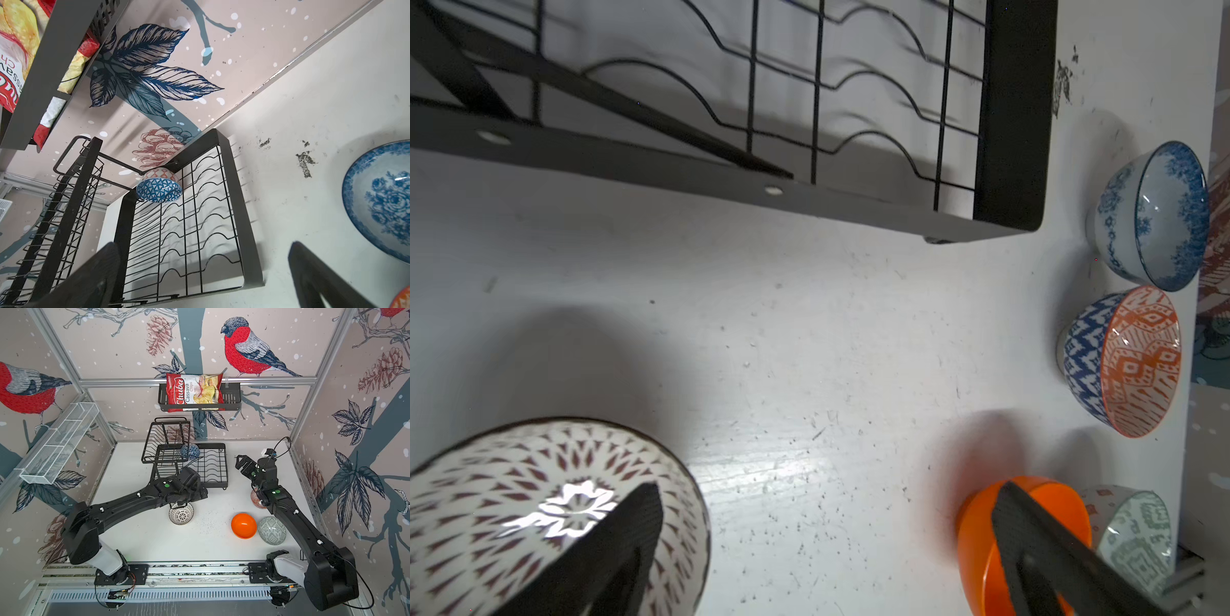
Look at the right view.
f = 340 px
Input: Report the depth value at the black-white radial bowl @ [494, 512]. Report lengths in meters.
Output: 0.163 m
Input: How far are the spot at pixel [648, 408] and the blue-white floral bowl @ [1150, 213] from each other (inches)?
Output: 18.2 in
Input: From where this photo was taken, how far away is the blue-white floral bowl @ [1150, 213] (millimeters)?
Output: 332 mm
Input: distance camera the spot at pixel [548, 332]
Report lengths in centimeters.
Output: 17.2 cm
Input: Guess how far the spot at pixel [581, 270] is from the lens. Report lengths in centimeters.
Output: 17.5 cm
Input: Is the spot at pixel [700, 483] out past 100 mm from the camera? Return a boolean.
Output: True
